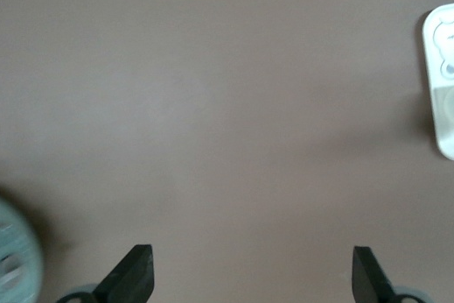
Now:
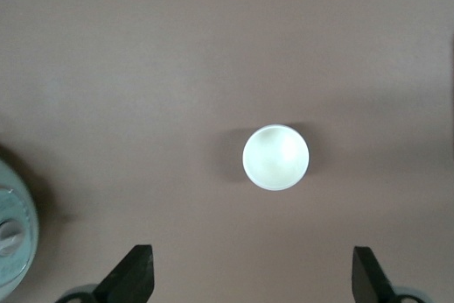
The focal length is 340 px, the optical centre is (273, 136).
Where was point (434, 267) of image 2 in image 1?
[424, 253]
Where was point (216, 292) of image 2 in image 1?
[216, 300]
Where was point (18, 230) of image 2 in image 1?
[20, 263]
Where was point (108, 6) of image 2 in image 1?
[79, 42]
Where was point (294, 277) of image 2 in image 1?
[288, 277]
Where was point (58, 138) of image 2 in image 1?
[48, 172]
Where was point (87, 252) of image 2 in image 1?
[90, 276]
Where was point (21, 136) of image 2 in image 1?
[14, 173]
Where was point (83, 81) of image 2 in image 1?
[65, 116]
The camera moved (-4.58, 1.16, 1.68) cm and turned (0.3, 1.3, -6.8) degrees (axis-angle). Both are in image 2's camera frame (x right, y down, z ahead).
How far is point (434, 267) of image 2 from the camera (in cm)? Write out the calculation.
Same point in image 1: (424, 253)
Lens distortion: small
With the camera's turn undone = (424, 253) rotated by (-0.3, -1.3, 6.8) degrees = (400, 270)
Shift in x = 400 - 434 = -34 px
Pixels from centre = 400 - 273 = 127 px
Depth = (focal length × move right - pixels from centre × move ahead) / shift = (340 × (-4.58) - 127 × 1.68) / (-34) = (-1557.2 - 213.36) / (-34) = -1770.56 / (-34) = 52.1 cm
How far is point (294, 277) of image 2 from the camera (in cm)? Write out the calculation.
Same point in image 1: (288, 277)
Lens distortion: small
With the camera's turn undone = (288, 277) rotated by (-0.3, -1.3, 6.8) degrees = (263, 279)
Shift in x = 263 - 294 = -31 px
Pixels from centre = 263 - 273 = -10 px
Depth = (focal length × move right - pixels from centre × move ahead) / shift = (340 × (-4.58) - (-10) × 1.68) / (-31) = (-1557.2 - (-16.8)) / (-31) = -1540.4 / (-31) = 49.7 cm
